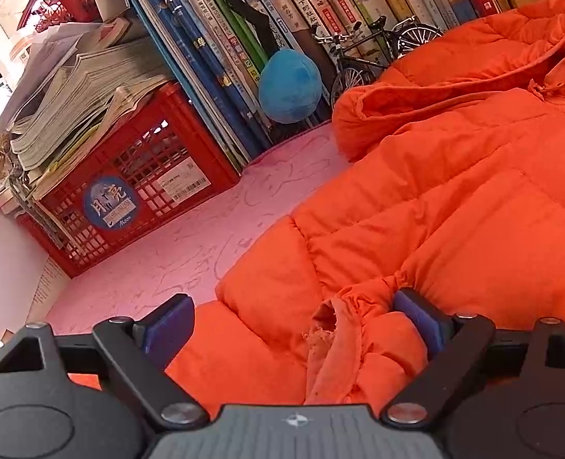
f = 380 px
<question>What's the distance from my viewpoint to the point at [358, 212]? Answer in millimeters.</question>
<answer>About 189 mm.</answer>
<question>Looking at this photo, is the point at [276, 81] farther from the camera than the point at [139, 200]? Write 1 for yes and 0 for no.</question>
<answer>0</answer>
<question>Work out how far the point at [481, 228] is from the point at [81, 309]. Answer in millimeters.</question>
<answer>Roughly 448 mm in a straight line.</answer>
